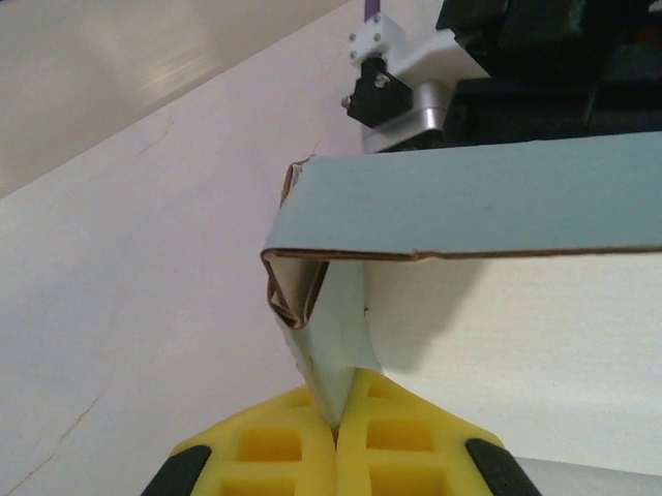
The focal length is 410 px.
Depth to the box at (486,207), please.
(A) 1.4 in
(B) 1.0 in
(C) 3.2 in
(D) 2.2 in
(D) 2.2 in
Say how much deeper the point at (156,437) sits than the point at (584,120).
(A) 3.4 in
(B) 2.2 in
(A) 3.4 in
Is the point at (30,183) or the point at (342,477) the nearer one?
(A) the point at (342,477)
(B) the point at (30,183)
(A) the point at (342,477)
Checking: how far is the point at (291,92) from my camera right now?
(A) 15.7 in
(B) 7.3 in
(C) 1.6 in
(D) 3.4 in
(A) 15.7 in
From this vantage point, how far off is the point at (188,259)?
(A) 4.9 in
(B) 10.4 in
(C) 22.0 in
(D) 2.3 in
(B) 10.4 in
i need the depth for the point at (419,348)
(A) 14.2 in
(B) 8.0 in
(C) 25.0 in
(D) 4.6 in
(D) 4.6 in
